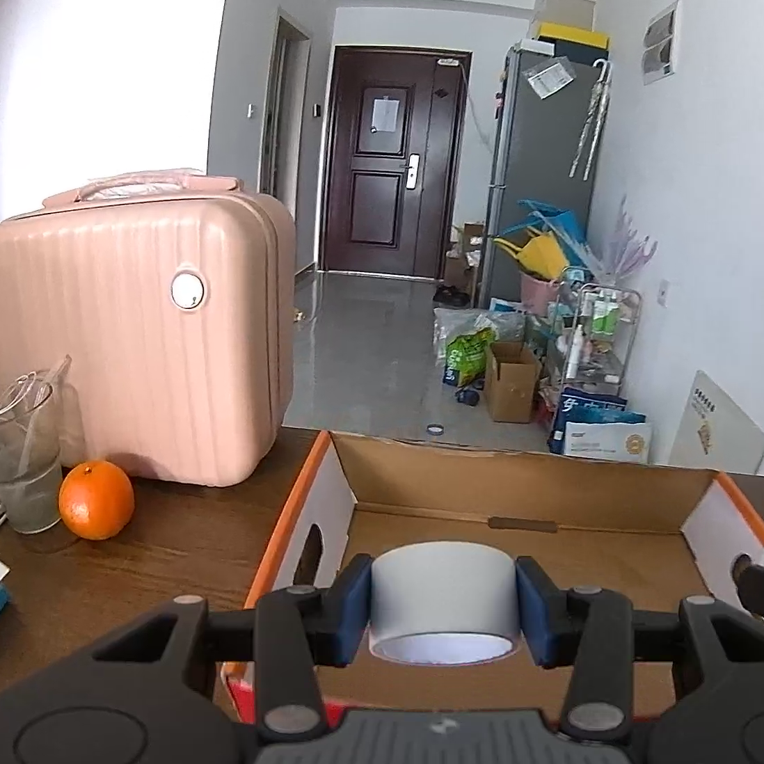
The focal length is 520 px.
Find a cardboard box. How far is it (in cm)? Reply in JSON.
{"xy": [512, 373], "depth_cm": 218.1}
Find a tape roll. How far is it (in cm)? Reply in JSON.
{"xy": [442, 599], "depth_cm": 12.0}
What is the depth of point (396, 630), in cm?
11.9
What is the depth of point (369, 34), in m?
3.414
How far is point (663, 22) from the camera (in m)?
1.448
